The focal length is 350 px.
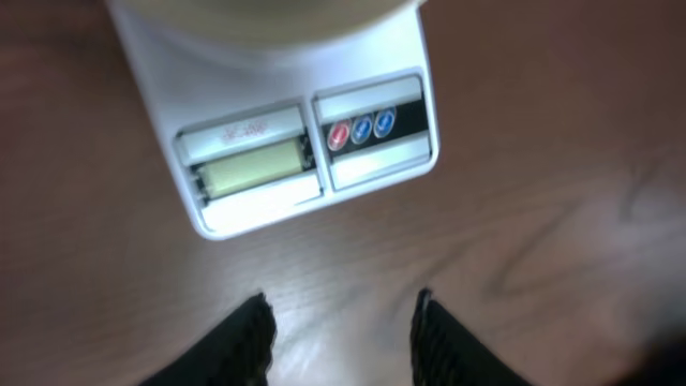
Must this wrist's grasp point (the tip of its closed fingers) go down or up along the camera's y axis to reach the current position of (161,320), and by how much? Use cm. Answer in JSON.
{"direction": "down", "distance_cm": 4.1}

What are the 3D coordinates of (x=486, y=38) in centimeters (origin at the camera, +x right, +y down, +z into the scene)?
(9.5, -10.5, 23.4)

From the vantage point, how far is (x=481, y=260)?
0.859 ft

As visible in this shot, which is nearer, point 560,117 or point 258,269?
point 258,269

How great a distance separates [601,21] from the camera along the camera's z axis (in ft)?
0.851

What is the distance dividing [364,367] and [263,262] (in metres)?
0.109

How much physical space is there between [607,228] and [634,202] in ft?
0.116

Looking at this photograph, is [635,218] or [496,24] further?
[635,218]

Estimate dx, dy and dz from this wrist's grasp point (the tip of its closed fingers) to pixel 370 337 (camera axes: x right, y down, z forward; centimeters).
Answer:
(1.8, 6.8, 15.0)

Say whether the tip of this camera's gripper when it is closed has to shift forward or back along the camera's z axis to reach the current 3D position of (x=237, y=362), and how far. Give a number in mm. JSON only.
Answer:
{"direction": "back", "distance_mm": 23}

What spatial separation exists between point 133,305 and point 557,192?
305mm

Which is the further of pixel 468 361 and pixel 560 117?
pixel 560 117

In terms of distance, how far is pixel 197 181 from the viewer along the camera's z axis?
18.0 cm

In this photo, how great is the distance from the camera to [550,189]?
10.63 inches

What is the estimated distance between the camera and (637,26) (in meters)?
0.270

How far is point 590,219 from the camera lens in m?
0.287

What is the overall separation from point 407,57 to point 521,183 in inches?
5.33

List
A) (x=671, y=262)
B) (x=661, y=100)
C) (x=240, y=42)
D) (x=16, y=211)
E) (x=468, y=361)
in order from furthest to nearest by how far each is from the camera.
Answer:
1. (x=671, y=262)
2. (x=661, y=100)
3. (x=16, y=211)
4. (x=240, y=42)
5. (x=468, y=361)

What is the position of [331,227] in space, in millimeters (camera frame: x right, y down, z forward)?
(-9, 22, 224)

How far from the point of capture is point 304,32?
0.110 metres

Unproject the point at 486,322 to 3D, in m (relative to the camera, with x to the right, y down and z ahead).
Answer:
(0.110, 0.101, 0.272)

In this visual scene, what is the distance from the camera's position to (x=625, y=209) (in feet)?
0.975

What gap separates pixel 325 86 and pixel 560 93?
0.186 m

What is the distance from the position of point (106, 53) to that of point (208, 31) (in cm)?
11.6

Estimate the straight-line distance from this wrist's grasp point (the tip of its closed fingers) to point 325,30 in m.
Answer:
0.087

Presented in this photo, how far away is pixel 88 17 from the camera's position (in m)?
0.171

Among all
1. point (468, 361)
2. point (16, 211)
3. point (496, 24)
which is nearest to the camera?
point (468, 361)
